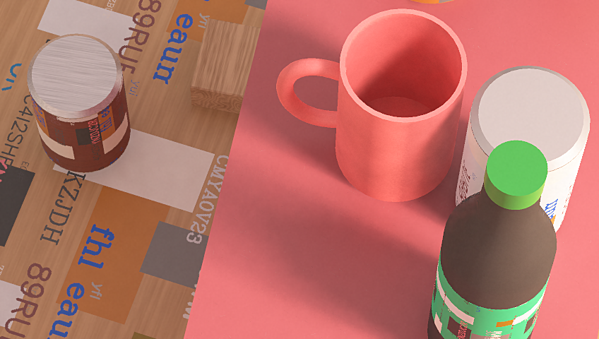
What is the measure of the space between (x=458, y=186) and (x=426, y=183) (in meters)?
0.021

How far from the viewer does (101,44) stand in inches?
67.01

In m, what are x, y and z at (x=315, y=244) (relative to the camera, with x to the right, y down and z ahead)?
(0.009, 0.044, 1.297)

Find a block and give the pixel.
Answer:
[223, 65]

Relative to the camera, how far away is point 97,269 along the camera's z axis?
1.742m

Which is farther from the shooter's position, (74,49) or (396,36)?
(74,49)

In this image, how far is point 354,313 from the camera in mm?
1278

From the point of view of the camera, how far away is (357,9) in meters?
1.363

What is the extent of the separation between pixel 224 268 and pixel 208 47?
52.3 cm

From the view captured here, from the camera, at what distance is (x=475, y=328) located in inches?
46.73

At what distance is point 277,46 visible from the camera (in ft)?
4.434

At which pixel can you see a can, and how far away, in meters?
(79,102), 1.681 meters

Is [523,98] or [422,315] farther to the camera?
[422,315]

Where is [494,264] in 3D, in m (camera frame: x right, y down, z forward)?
(0.100, 0.049, 1.121)

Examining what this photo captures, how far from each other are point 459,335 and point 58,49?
0.595 meters

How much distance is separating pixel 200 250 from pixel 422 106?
459 millimetres

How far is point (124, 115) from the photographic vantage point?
173.9 cm

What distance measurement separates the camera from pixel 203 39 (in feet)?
5.876

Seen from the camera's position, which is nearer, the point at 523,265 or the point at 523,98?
the point at 523,265
